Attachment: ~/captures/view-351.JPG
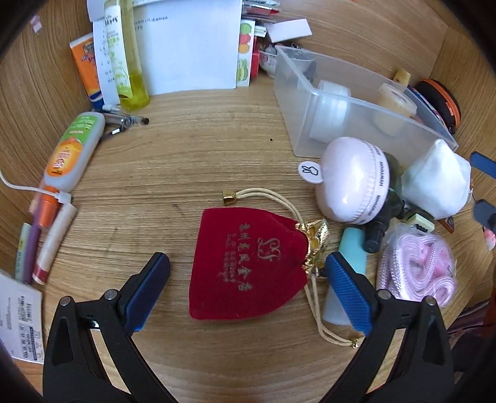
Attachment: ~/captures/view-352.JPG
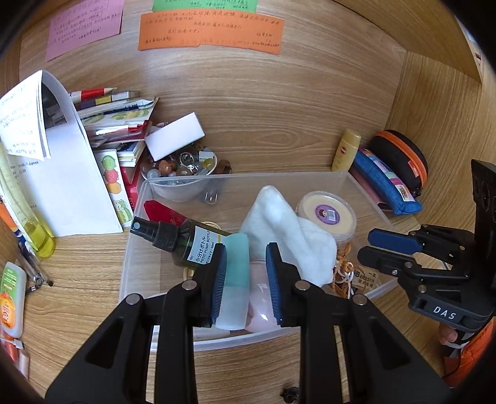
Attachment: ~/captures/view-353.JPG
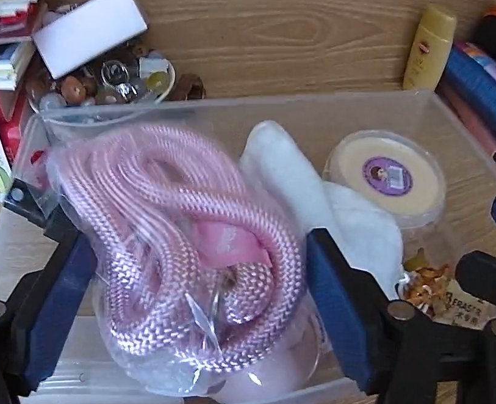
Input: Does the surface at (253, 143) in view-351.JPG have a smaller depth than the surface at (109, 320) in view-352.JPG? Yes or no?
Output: no
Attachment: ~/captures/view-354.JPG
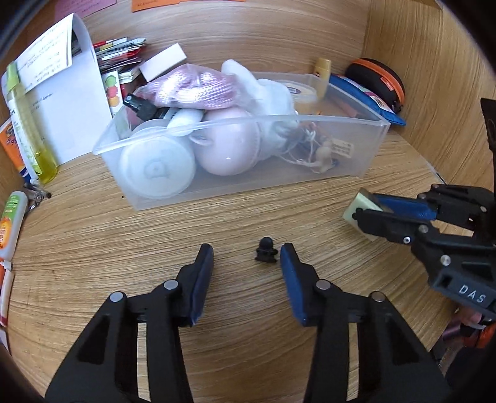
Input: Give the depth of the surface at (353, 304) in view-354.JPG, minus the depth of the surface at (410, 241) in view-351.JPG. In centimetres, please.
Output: -4.6
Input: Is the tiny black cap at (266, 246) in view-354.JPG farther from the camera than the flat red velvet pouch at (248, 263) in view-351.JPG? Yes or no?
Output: yes
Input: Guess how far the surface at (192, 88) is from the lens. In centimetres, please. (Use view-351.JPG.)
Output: 24.1
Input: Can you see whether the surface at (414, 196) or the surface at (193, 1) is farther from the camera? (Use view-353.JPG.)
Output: surface at (193, 1)
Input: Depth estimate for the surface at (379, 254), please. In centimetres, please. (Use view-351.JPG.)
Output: 12.6
